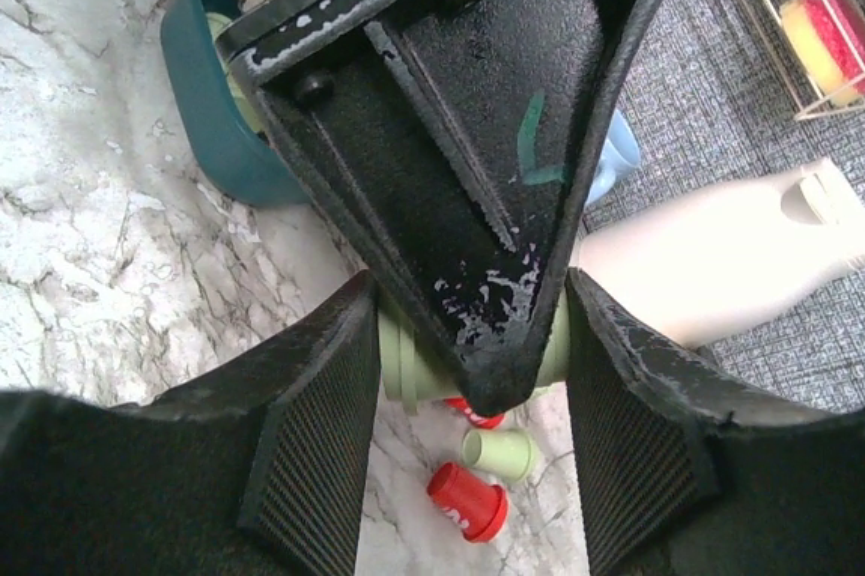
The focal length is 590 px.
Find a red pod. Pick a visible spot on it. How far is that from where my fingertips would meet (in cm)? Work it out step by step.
Where the fingertips would meet: at (462, 290), depth ~ 14.9 cm
Red pod: at (476, 504), depth ~ 35.3 cm
Ahead = object depth - fingertip depth = 35.3 - 14.9 = 20.4 cm
Right of the fingertips ~ 0.0 cm
Down from the fingertips ~ 15.4 cm
Total distance = sqrt(ahead**2 + right**2 + down**2) = sqrt(20.4**2 + 0.0**2 + 15.4**2) = 25.6 cm
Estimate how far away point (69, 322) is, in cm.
26.0
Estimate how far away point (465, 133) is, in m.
0.107
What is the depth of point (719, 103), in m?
0.626
